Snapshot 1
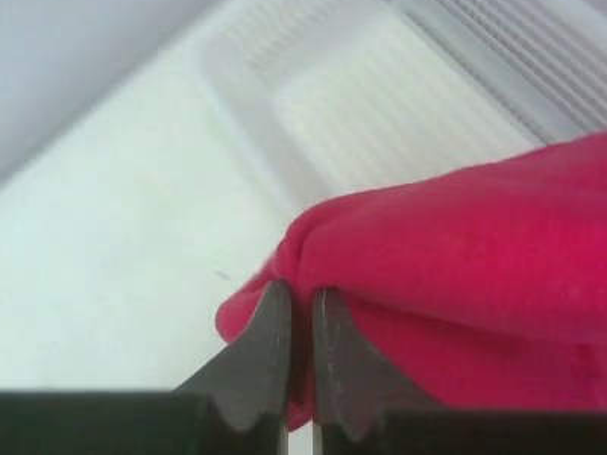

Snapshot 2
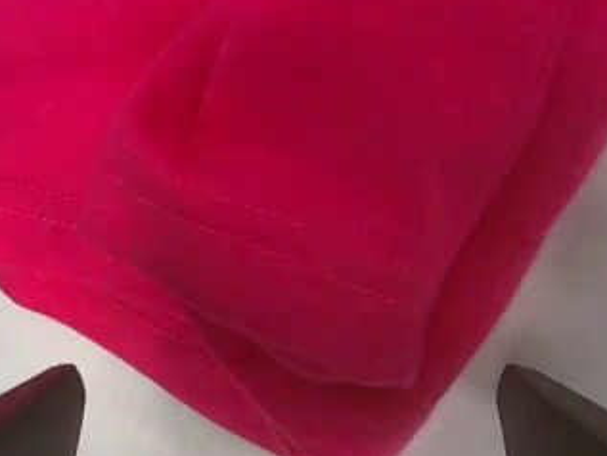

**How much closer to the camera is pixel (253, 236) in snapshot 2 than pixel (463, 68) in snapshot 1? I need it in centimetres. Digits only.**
39.7

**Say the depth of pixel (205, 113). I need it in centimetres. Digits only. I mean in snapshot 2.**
14.0

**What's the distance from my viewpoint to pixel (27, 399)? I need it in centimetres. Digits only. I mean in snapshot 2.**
12.2

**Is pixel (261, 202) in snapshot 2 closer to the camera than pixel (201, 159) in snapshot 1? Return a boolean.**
True

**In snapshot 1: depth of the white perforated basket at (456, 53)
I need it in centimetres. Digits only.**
54.3

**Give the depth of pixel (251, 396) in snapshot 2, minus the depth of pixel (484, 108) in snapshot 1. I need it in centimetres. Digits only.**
-35.5

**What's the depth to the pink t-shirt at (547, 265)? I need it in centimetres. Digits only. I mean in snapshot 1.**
13.3

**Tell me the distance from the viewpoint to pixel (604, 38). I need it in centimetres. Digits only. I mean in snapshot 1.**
39.5

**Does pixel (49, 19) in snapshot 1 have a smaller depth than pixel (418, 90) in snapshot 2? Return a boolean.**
False

